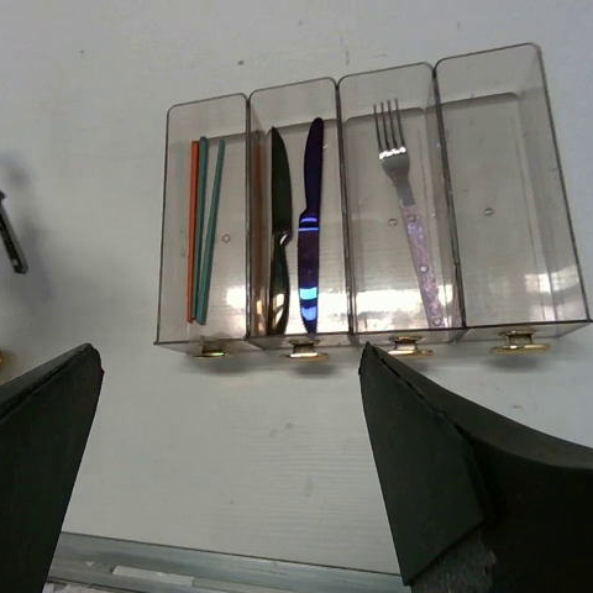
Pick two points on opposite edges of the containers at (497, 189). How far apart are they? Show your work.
Real size ≈ 8.6 cm
Edges: (451, 195), (563, 181)
Apparent size = √((563 − 451)² + (195 − 181)²) = 113 px
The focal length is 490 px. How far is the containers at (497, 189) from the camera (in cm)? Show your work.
Distance = focal length × real size ÷ apparent size = 490 × 8.6 ÷ 113 = 37.3 cm
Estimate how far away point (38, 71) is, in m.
0.591
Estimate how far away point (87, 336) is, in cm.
49.1
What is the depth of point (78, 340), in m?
0.492
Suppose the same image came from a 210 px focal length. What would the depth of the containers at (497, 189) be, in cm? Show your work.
Distance = focal length × real size ÷ apparent size = 210 × 8.6 ÷ 113 = 16.0 cm
